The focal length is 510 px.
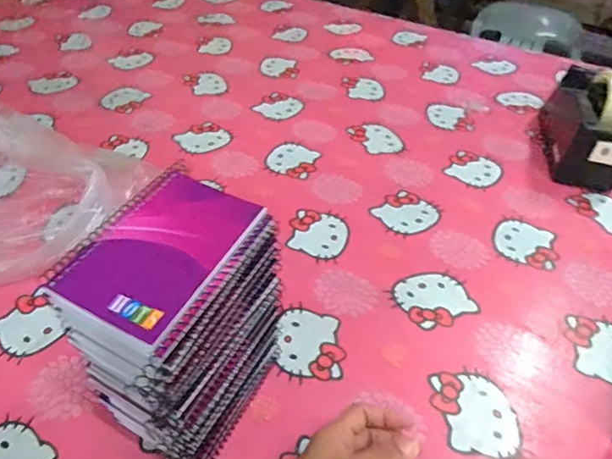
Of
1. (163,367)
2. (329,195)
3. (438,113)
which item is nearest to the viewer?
(163,367)

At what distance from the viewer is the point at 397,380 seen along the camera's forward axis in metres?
0.497

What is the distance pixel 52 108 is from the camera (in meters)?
0.807

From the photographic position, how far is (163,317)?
278mm

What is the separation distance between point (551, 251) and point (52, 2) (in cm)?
117.2

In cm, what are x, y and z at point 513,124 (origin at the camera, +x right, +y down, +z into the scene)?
(32.9, -16.7, 86.0)

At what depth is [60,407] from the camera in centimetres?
43.7

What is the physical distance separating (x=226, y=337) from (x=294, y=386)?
155 millimetres

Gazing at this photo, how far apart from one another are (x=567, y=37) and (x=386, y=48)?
1.416 meters

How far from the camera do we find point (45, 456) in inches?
15.90

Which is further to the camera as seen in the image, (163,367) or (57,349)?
(57,349)

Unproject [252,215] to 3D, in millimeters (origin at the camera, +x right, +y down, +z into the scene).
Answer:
(-37, -9, 347)

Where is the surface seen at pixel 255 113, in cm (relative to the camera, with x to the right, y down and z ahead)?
(-8.4, -18.8, 82.6)

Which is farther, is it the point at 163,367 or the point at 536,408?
the point at 536,408

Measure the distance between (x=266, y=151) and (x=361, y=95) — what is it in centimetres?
24.5

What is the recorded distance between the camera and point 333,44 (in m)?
1.062

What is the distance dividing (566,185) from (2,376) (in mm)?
731

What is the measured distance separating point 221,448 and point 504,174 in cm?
55.3

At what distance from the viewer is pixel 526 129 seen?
85.0 centimetres

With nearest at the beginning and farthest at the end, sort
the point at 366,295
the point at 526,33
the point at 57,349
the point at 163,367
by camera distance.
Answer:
1. the point at 163,367
2. the point at 57,349
3. the point at 366,295
4. the point at 526,33

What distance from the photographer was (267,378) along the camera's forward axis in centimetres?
47.9

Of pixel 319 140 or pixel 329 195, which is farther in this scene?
pixel 319 140

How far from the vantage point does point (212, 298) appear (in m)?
0.308
